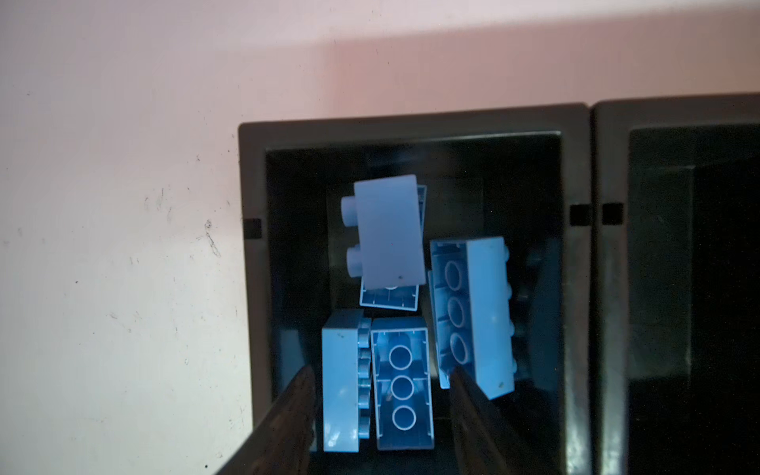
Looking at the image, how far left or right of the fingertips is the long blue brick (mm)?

right: 39

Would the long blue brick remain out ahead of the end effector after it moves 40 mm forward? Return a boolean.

False

